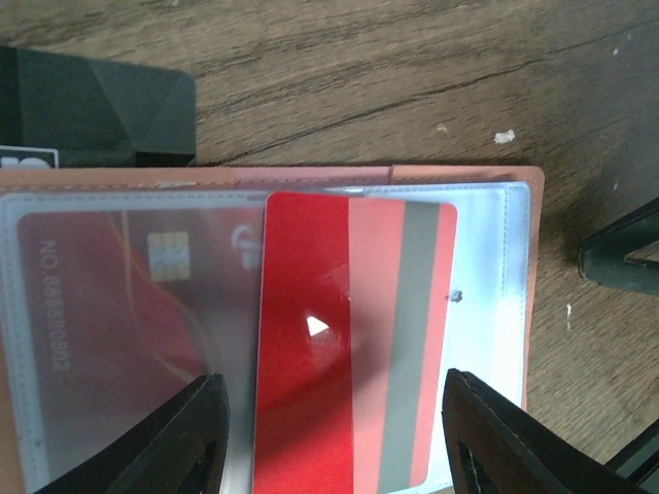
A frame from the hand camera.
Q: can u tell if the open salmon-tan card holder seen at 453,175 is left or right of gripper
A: Right
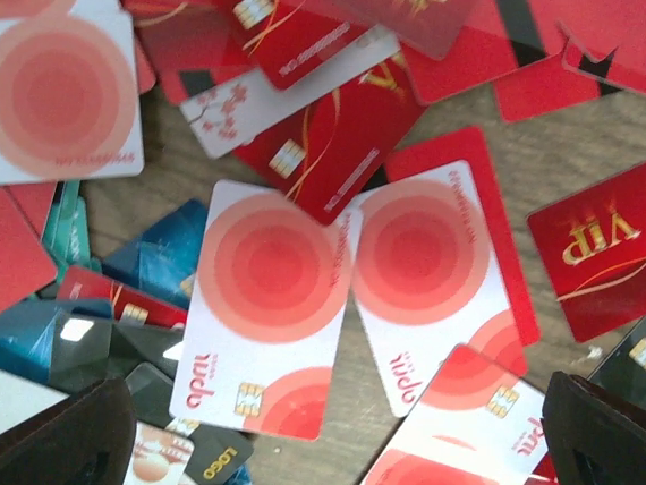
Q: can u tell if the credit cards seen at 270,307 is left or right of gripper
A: Left
